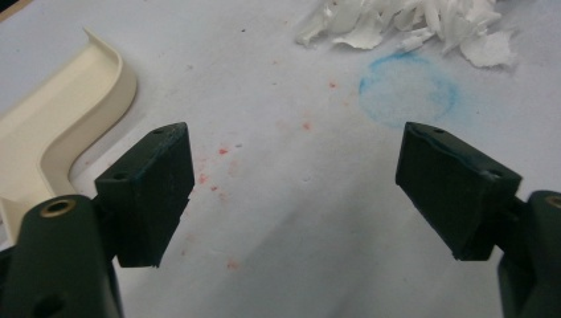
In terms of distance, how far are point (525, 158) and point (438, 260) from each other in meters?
0.056

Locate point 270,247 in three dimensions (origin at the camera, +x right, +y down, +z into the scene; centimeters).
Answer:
(-0.4, 3.7, 12.2)

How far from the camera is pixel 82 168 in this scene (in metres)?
0.170

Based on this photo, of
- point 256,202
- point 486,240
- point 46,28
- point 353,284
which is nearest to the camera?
point 486,240

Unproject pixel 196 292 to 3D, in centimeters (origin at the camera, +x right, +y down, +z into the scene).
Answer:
(-3.5, 5.6, 12.0)

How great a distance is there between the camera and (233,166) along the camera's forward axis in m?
0.146

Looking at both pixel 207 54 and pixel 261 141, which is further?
pixel 207 54

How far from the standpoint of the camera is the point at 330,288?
4.29 inches

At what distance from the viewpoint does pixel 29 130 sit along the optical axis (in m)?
0.198

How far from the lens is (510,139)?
0.120 meters

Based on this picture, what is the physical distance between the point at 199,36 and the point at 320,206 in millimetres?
157

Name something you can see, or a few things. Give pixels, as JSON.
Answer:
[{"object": "faint blue ring", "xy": [406, 90]}]

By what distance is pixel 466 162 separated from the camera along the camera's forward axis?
2.92 inches

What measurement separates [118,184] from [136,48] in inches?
7.46

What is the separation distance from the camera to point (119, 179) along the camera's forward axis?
70mm

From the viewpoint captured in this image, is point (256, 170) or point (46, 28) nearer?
point (256, 170)

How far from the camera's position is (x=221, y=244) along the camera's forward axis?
127 mm
